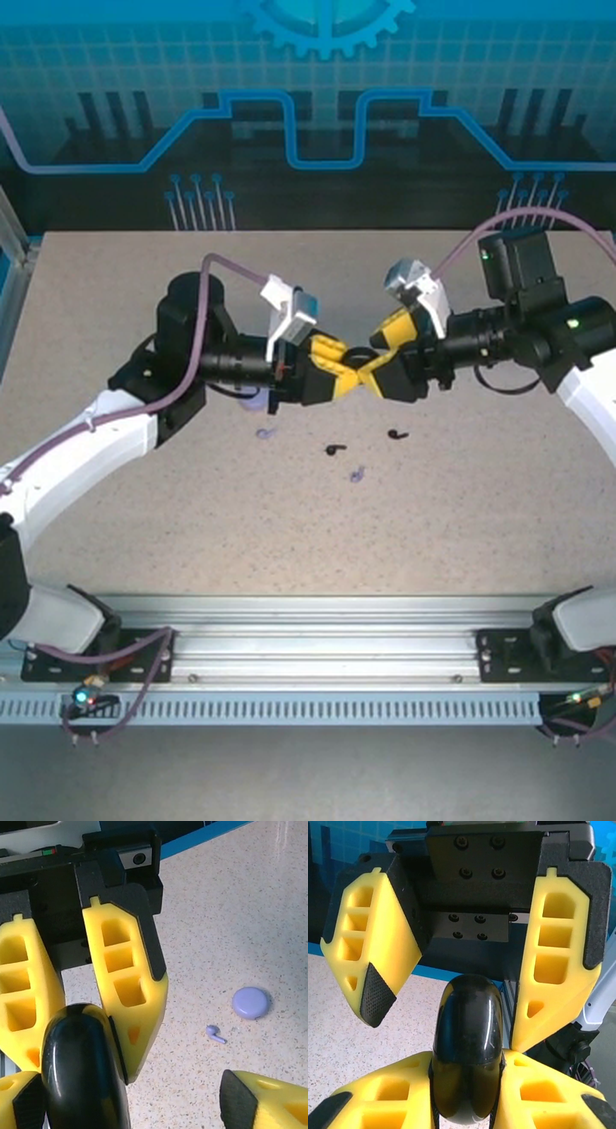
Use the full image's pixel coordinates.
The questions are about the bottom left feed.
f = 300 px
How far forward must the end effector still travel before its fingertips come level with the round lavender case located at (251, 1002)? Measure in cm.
approx. 28.7cm
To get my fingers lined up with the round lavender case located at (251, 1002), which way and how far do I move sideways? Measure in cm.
right: 17.0cm
